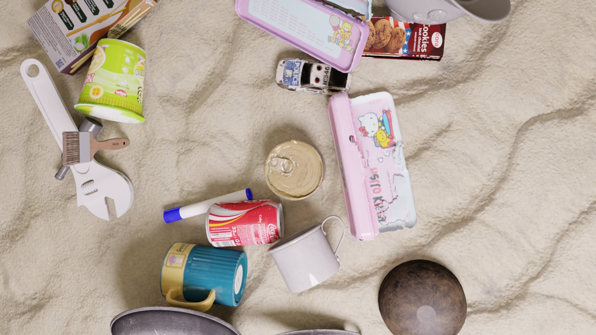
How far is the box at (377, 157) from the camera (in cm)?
58.9
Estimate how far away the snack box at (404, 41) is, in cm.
60.5
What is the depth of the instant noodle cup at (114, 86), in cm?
65.0
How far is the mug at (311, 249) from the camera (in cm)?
59.8
